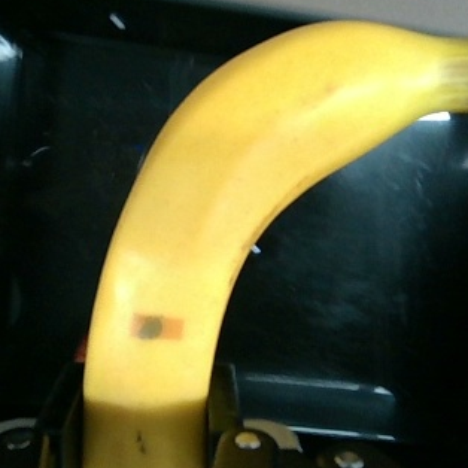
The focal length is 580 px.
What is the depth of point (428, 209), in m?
0.348
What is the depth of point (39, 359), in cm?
34.6
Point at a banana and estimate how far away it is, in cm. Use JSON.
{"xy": [207, 221], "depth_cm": 13.1}
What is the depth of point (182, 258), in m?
0.131
